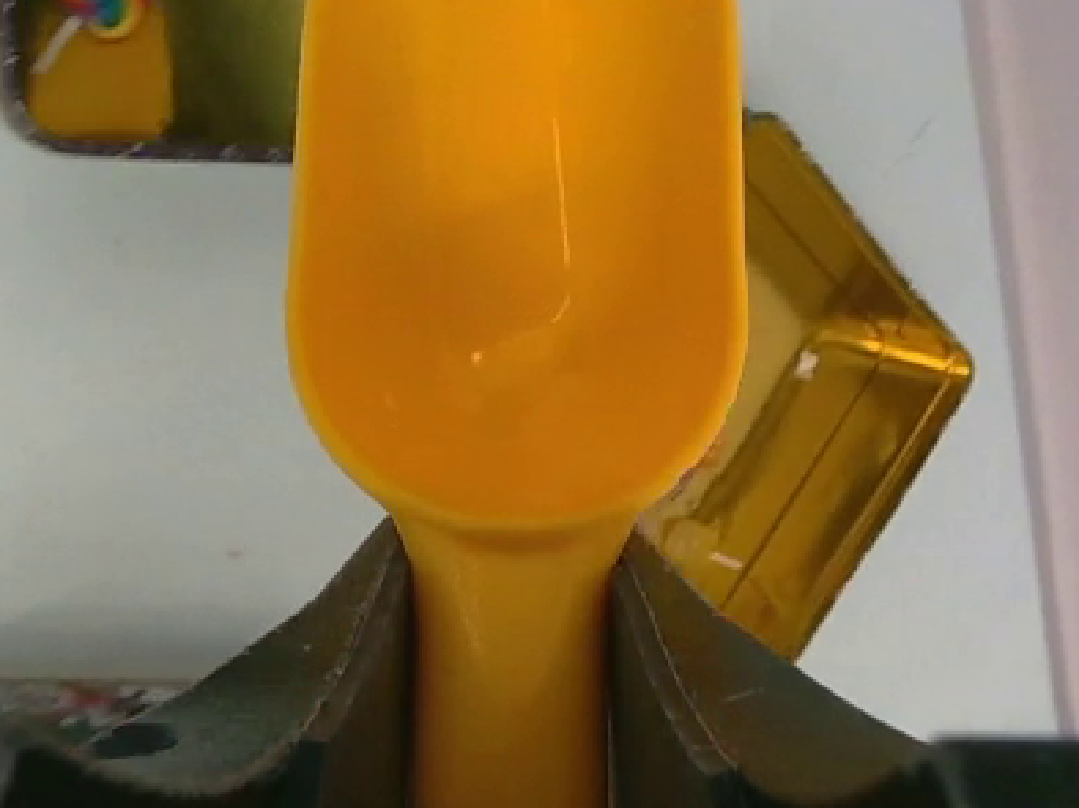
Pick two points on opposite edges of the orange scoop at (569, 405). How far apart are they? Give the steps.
Actual size ~ 5.1 cm
Opposite edges: (302, 405), (732, 405)
Size in the image = 732 - 302 = 430 px
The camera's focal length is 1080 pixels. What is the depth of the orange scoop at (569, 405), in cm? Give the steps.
Depth = focal length * actual size / size in the image = 1080 * 5.1 / 430 = 12.8 cm
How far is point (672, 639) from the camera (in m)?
0.10
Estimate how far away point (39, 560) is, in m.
0.33
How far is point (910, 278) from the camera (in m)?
0.49
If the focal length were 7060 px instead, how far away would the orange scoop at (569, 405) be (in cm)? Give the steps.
Depth = focal length * actual size / size in the image = 7060 * 5.1 / 430 = 83.7 cm
